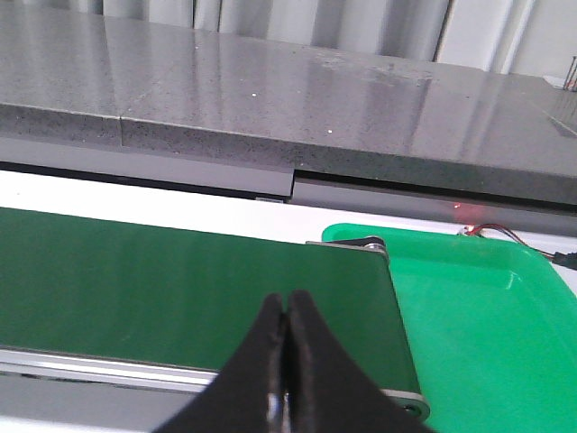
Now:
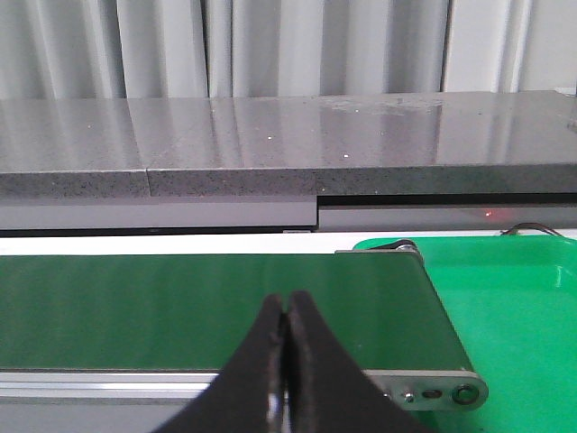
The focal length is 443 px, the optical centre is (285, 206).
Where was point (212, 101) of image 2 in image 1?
[196, 34]
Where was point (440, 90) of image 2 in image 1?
[433, 59]
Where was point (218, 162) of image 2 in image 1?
[197, 119]
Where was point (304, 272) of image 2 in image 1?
[273, 263]
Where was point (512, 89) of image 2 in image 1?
[503, 70]
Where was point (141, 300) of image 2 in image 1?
[107, 277]
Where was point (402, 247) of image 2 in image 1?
[371, 245]
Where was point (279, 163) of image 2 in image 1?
[260, 130]
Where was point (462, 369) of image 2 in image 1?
[410, 391]
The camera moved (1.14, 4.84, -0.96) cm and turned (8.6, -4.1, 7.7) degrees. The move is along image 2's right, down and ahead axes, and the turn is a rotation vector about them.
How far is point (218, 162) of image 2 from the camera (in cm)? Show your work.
In image 1: (197, 119)
Lens distortion: small
With the camera's turn undone = (197, 119) rotated by (-8.6, 4.1, -7.7) degrees = (225, 197)
Shift in y = 197 − 162 = 35 px
Pixels from centre = 197 − 206 = -9 px
Depth = (focal length × move down − pixels from centre × move ahead) ÷ shift = (443 × 4.84 − (-9) × (-0.96)) ÷ 35 = (2144.12 − 8.64) ÷ 35 = 2135.48 ÷ 35 = 61.0 cm
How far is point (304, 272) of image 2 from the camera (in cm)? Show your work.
In image 1: (273, 263)
Lens distortion: small
With the camera's turn undone = (273, 263) rotated by (-8.6, 4.1, -7.7) degrees = (317, 331)
Shift in y = 331 − 272 = 59 px
Pixels from centre = 331 − 206 = 125 px
Depth = (focal length × move down − pixels from centre × move ahead) ÷ shift = (443 × 4.84 − 125 × (-0.96)) ÷ 59 = (2144.12 − (-120)) ÷ 59 = 2264.12 ÷ 59 = 38.4 cm
